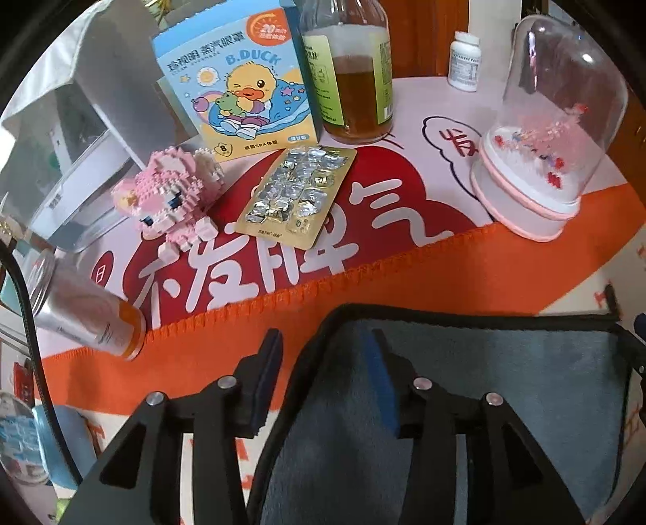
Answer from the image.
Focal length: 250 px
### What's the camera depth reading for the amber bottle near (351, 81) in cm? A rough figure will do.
Relative to the camera, the amber bottle near (351, 81) sits at a depth of 16 cm.

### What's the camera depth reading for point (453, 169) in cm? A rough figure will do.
Relative to the camera, point (453, 169) sits at a depth of 19 cm.

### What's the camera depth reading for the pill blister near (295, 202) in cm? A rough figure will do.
Relative to the camera, the pill blister near (295, 202) sits at a depth of 19 cm.

